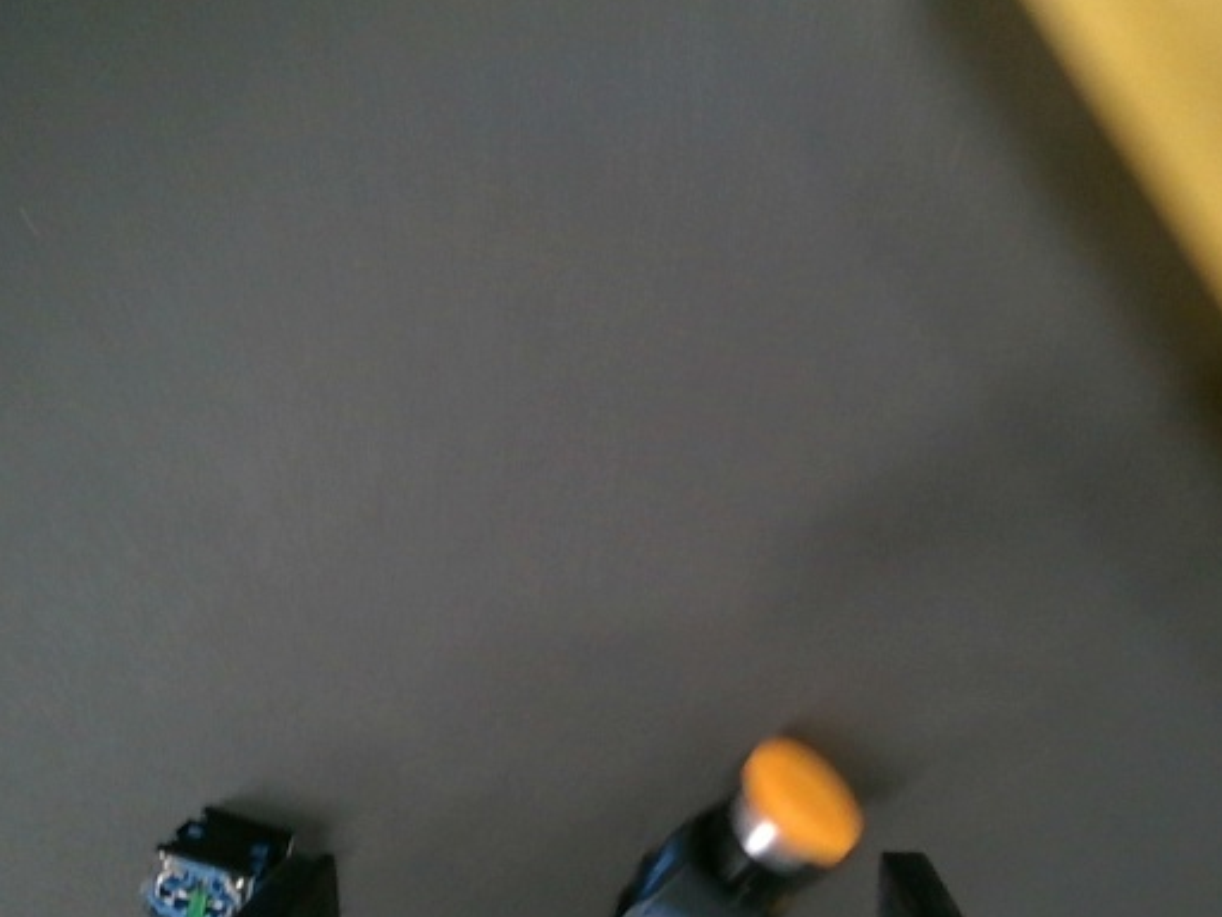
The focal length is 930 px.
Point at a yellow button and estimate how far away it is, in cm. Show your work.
Position in the image: (791, 784)
Opposite edges: (762, 743), (841, 859)
Apparent size = sqrt((841 - 762)**2 + (859 - 743)**2) = 140 px
True size ~ 3.9 cm
Depth = focal length * true size / apparent size = 930 * 3.9 / 140 = 25.9 cm
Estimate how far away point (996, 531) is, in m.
0.261
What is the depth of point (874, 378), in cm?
25.4
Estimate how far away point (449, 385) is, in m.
0.265
